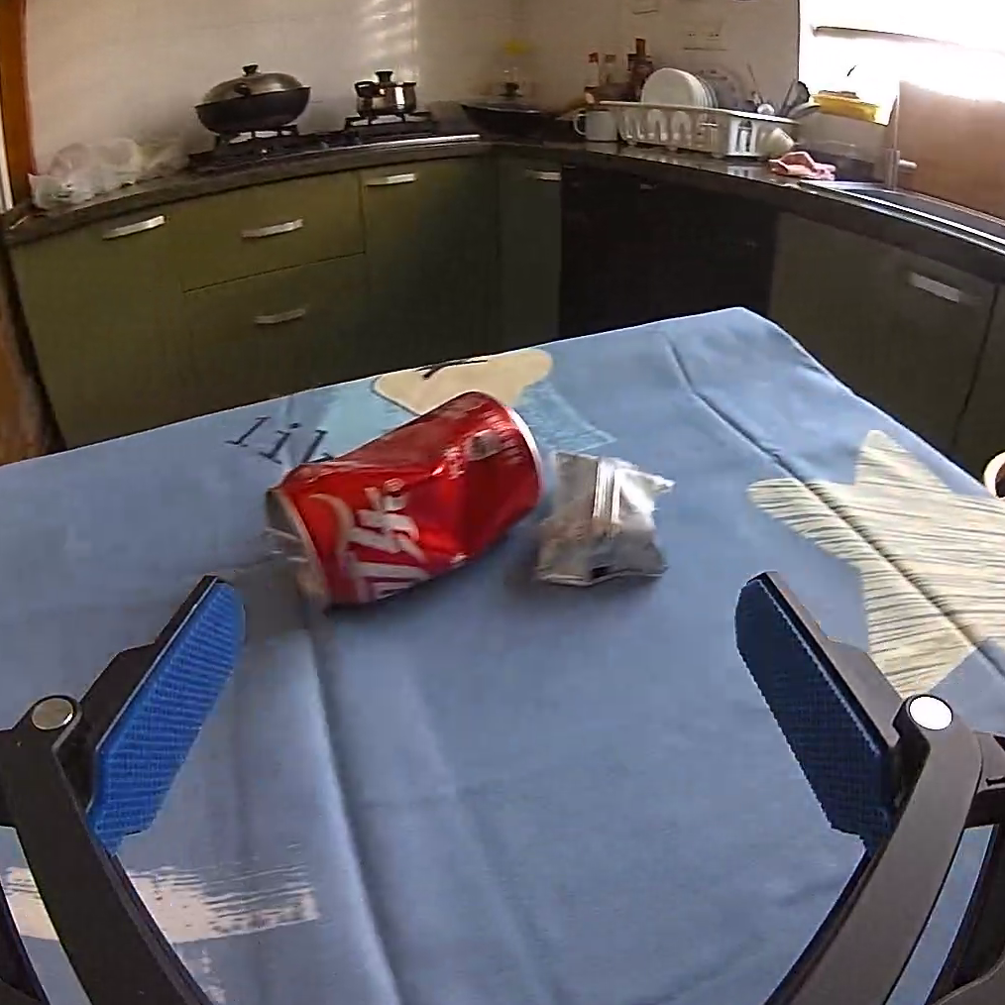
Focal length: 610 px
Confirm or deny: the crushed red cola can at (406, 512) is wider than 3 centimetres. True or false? True.
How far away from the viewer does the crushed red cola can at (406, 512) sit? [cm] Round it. 23 centimetres.
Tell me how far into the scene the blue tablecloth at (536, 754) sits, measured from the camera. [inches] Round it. 7 inches.
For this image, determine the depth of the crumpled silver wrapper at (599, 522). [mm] 255 millimetres.
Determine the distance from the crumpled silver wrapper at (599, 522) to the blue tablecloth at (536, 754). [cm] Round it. 10 centimetres.
